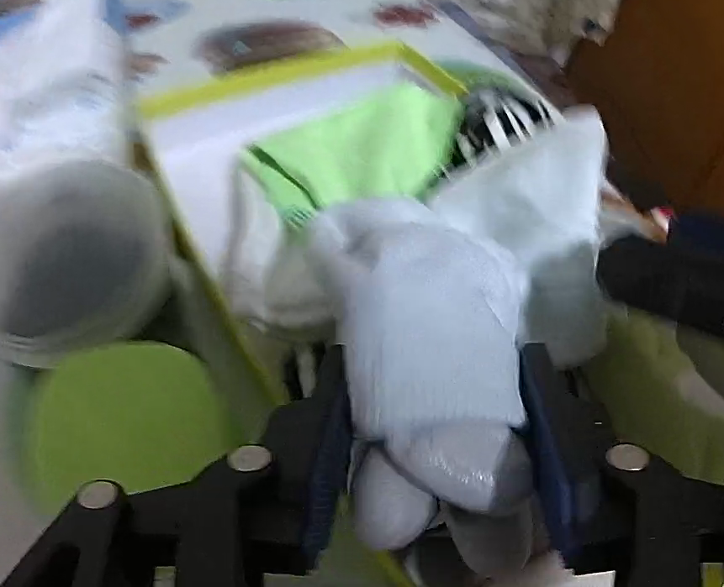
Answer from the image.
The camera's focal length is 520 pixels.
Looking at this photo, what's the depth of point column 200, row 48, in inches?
12
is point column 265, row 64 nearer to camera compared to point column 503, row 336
No.
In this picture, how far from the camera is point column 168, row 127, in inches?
9
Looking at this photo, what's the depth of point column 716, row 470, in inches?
5
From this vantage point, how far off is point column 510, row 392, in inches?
4
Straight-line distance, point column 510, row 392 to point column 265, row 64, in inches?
11
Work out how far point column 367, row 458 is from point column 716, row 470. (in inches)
5
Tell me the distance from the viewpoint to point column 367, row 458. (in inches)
4
